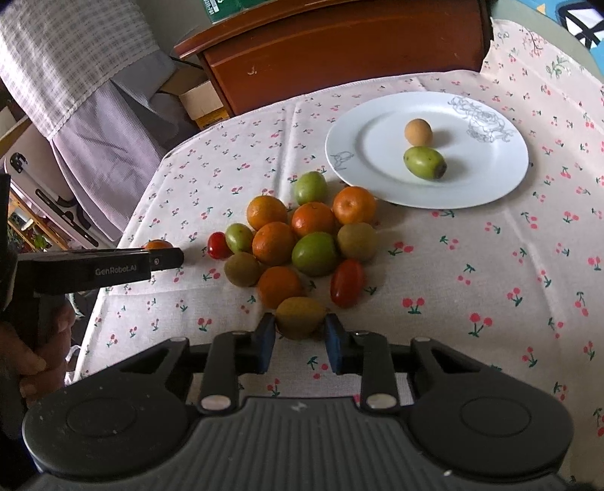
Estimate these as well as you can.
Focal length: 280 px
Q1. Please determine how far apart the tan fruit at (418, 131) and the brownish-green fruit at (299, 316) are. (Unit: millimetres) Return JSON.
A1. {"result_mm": 201}

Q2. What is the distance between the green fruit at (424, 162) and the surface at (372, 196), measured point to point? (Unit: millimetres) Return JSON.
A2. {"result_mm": 53}

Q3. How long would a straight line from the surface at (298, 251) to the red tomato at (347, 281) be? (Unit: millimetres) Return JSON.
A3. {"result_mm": 41}

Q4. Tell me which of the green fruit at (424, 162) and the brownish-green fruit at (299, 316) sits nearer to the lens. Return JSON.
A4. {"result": "brownish-green fruit"}

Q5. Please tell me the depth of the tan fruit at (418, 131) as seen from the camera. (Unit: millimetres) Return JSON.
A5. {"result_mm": 226}

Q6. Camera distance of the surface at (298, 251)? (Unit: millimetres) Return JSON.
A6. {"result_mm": 191}

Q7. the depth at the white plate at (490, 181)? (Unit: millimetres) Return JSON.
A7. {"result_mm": 185}

